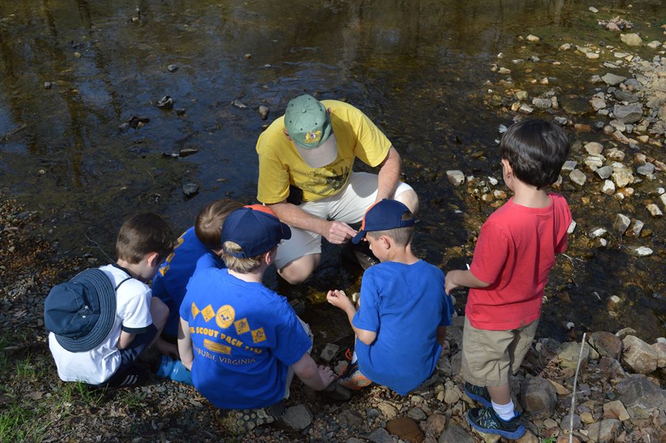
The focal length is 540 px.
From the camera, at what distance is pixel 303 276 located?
4.50m

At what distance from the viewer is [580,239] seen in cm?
512

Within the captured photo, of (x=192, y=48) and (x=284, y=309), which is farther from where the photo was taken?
(x=192, y=48)

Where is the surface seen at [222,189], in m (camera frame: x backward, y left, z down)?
(-5.75, 1.19, -0.35)

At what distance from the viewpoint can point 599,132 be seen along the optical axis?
664cm

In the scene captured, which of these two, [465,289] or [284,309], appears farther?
[465,289]

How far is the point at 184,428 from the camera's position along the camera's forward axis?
326cm

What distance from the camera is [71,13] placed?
10.1 m

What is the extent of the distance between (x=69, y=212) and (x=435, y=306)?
4010mm

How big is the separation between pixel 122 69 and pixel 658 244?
7.39 meters

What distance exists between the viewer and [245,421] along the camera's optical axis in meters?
3.25

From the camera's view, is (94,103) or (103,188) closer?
(103,188)

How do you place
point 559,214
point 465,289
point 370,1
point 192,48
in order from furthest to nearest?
point 370,1
point 192,48
point 465,289
point 559,214

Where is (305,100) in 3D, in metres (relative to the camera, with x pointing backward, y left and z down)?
(-4.00, 0.20, -0.90)

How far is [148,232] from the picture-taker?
312cm

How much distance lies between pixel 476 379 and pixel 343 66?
20.5 feet

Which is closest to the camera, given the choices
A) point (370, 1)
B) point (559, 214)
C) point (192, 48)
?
point (559, 214)

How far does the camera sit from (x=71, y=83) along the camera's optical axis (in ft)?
25.3

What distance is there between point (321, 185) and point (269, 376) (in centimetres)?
185

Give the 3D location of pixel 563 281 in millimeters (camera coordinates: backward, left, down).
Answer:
(-4742, -2039, 531)

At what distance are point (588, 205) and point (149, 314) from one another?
445 centimetres

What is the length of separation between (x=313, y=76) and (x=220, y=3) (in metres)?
3.92

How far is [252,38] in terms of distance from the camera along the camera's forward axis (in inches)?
361
